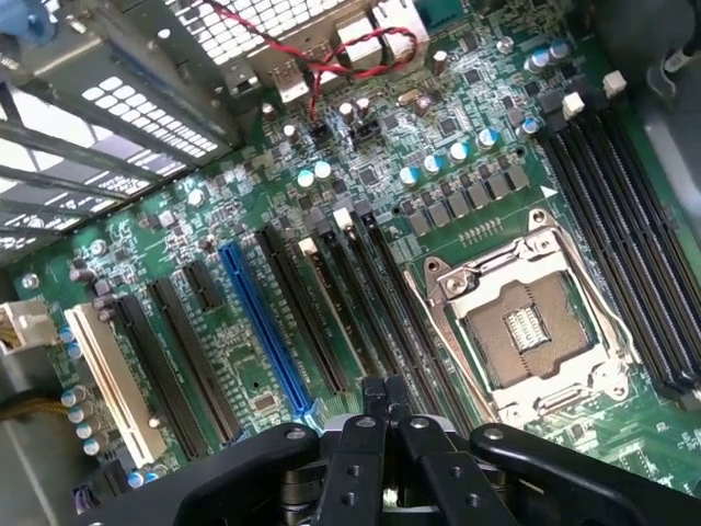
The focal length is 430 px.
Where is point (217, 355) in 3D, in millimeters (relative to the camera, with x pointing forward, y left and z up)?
(221, 68, -45)

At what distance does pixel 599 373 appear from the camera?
0.204 m

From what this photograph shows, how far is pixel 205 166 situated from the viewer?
0.719ft

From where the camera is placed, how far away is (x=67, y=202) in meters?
0.190

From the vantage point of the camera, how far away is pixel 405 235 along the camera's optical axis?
0.213 m

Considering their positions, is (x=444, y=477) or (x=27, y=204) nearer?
(x=444, y=477)

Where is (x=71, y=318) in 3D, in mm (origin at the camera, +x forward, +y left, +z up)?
(207, 135, -24)

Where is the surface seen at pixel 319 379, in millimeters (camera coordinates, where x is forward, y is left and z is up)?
(218, 15, -57)

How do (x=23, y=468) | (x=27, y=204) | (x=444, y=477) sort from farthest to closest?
(x=23, y=468) > (x=27, y=204) > (x=444, y=477)

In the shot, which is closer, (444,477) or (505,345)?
(444,477)

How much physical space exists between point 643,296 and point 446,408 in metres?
0.107

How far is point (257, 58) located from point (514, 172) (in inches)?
4.97

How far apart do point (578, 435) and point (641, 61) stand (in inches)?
6.93

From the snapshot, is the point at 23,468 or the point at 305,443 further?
the point at 23,468

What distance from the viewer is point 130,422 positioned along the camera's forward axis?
0.685ft

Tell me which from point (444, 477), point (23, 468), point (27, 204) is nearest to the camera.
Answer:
point (444, 477)

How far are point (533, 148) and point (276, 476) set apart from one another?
0.186 metres

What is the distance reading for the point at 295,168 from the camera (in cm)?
21.6

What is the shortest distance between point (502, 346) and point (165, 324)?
0.546 feet

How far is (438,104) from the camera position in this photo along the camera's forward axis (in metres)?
0.210

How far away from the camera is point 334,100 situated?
21.3 cm

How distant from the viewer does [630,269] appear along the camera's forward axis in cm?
20.2

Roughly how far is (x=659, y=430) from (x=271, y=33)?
0.254 metres
